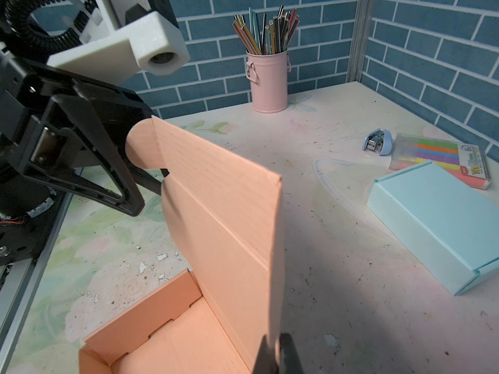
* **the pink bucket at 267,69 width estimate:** 8.5 centimeters
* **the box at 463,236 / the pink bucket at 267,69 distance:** 46.8 centimeters
